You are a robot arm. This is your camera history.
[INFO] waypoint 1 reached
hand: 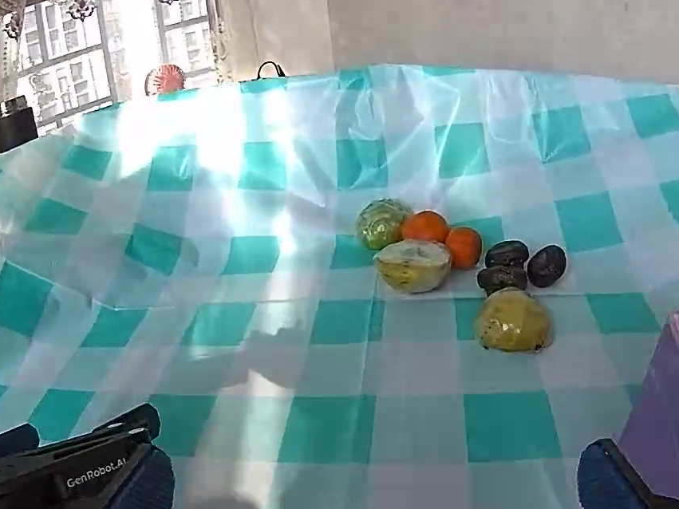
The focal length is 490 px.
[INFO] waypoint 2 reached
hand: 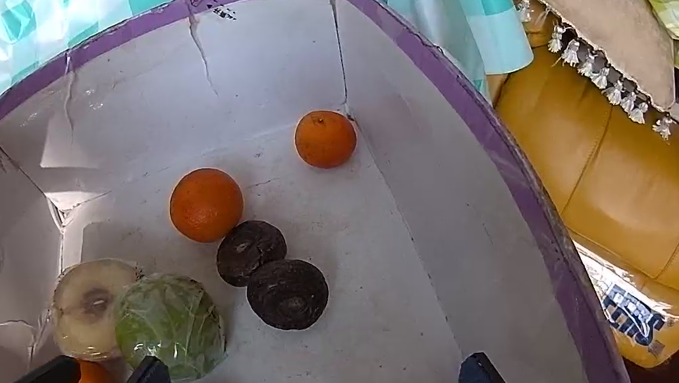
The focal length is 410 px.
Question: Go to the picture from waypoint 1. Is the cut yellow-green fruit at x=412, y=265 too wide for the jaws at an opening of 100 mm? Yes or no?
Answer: no

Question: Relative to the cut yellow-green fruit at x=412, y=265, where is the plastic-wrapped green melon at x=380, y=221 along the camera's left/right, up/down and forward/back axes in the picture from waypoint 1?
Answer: left: 24 mm, up: 50 mm, forward: 79 mm

